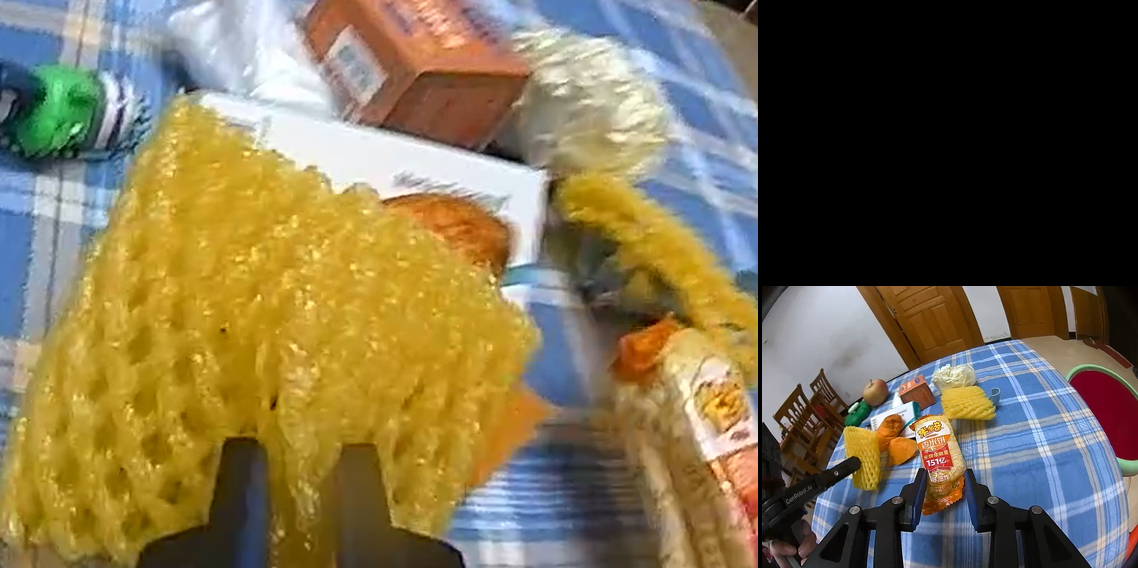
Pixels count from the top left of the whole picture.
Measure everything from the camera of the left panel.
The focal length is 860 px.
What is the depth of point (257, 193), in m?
0.13
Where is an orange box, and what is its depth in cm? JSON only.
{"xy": [412, 57], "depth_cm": 21.3}
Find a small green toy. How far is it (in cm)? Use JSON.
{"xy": [48, 113], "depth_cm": 19.1}
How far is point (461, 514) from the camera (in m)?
0.19
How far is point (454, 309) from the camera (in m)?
0.14
